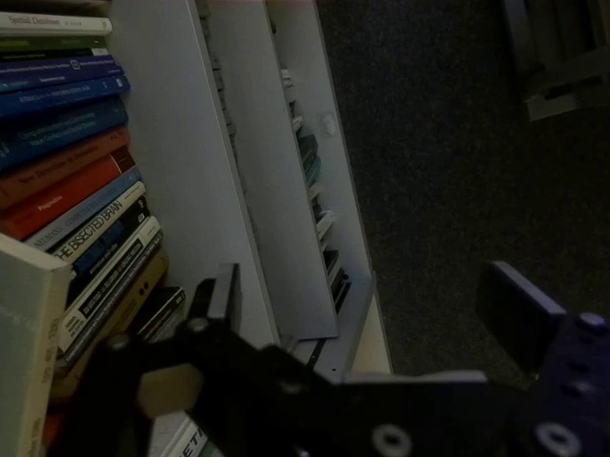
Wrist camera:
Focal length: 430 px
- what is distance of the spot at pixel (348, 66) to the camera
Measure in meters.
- 1.296 m.
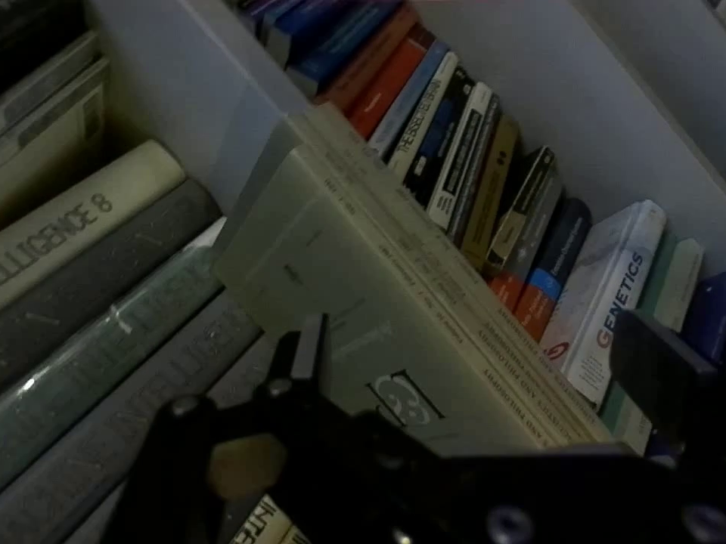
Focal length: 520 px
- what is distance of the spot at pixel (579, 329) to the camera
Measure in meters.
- 0.472 m.
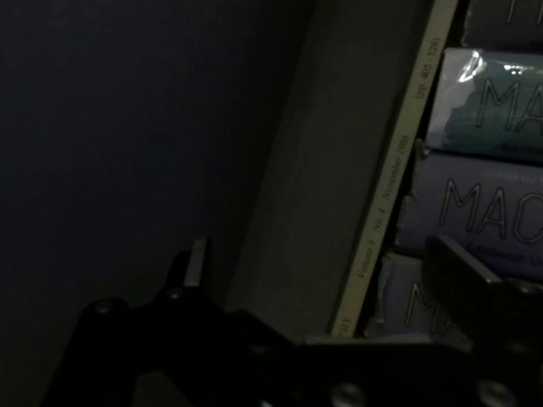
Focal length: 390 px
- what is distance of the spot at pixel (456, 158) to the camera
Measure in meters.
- 0.161 m.
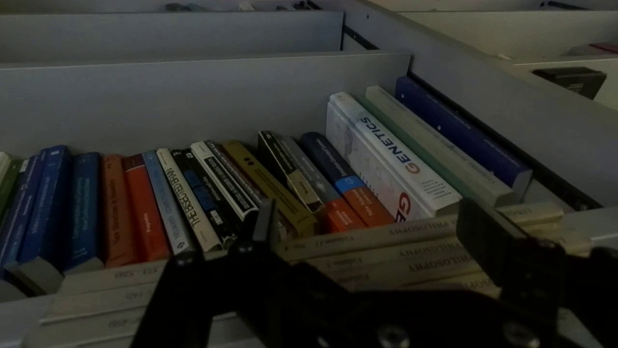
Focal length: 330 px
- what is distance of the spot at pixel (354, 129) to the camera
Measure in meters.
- 0.476 m.
